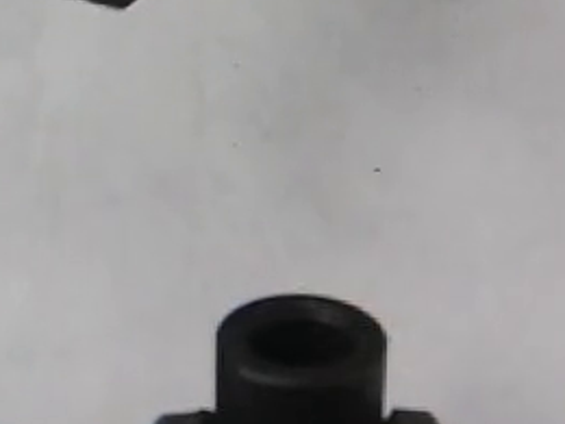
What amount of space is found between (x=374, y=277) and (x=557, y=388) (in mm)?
65

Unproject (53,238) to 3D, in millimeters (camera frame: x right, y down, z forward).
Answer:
(-82, 9, 388)

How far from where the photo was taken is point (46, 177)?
0.392 meters

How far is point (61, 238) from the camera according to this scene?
0.387 m

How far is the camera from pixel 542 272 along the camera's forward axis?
333 mm

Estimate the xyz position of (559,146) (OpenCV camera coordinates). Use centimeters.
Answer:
(8.6, -2.0, 33.5)

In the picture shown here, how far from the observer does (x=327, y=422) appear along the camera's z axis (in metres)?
0.101

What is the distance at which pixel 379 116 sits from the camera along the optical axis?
354 mm

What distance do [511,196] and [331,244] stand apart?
6.0 cm

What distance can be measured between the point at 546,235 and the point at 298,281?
81mm

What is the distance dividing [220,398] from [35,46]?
314 mm

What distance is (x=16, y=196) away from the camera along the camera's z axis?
39.5 cm

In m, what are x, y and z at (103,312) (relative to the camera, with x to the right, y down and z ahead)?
(-0.063, 0.035, 0.379)

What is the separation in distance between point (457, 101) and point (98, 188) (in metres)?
0.131

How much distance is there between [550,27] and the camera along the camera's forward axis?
1.111 ft

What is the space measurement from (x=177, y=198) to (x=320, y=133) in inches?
2.20

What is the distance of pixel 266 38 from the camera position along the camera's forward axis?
1.212 feet

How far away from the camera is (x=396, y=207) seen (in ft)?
1.147
